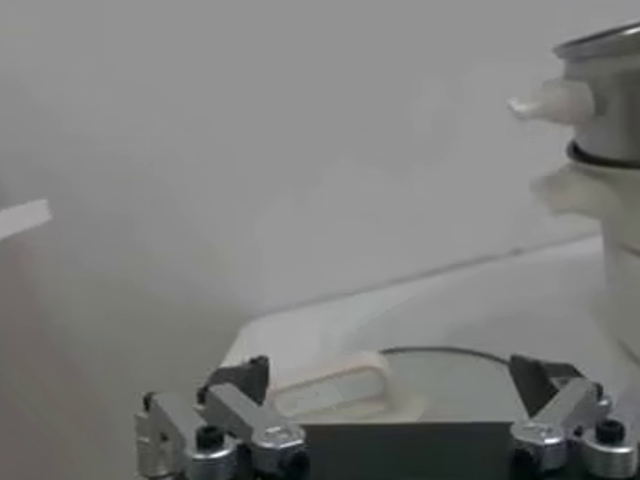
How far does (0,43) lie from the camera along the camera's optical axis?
69.8 cm

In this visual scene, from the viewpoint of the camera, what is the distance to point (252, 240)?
725mm

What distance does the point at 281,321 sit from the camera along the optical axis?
0.702 metres

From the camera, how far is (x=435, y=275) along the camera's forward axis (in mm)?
696

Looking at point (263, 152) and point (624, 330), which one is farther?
point (263, 152)

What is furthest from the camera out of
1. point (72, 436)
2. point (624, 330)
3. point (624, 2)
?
point (72, 436)

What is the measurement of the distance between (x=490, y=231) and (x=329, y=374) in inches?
14.69

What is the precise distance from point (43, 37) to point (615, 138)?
621mm

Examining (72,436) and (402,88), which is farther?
(72,436)

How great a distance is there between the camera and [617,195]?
1.136 ft

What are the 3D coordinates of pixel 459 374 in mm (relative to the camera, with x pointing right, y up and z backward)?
(109, -105, -467)

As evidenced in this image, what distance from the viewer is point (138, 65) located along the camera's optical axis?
0.685 metres

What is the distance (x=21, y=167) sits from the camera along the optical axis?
0.734 meters

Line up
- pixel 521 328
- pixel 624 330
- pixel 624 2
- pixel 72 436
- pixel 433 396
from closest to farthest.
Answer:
pixel 624 330
pixel 433 396
pixel 521 328
pixel 624 2
pixel 72 436

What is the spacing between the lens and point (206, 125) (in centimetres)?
69.4

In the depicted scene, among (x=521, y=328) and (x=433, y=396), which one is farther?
(x=521, y=328)

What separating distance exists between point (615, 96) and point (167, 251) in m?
0.550

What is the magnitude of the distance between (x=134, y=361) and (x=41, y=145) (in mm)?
288

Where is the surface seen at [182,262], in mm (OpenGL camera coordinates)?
(-165, -27, -743)

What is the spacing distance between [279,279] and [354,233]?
0.108m

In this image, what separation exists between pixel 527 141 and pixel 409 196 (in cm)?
14.4

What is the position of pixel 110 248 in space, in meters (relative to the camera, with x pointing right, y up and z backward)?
(-0.252, -0.010, -0.749)

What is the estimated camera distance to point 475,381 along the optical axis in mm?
448
